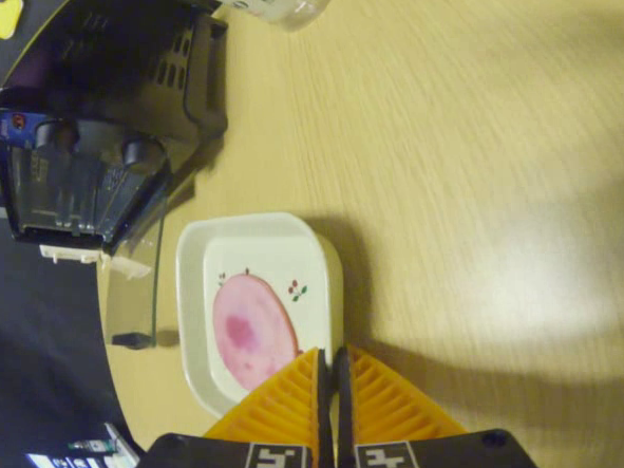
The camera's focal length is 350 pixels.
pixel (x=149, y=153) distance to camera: 23 cm
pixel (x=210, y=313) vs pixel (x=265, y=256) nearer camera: Pixel (x=265, y=256)
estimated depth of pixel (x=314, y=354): 14 cm
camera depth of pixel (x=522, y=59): 11 cm
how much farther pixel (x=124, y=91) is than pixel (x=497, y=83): 9 cm
